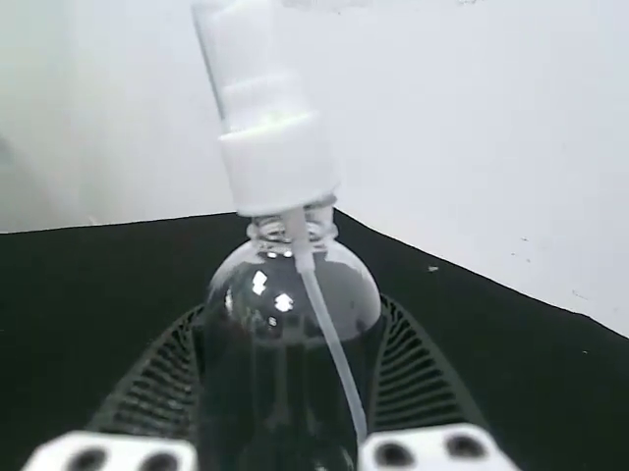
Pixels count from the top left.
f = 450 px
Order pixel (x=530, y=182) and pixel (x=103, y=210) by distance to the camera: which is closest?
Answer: pixel (x=530, y=182)
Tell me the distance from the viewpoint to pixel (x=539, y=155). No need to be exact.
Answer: ~349 mm
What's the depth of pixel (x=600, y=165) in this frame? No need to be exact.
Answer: ~320 mm
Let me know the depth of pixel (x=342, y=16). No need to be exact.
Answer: ~454 mm
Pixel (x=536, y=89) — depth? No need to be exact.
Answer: ~341 mm
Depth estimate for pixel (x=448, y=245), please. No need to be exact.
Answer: ~417 mm
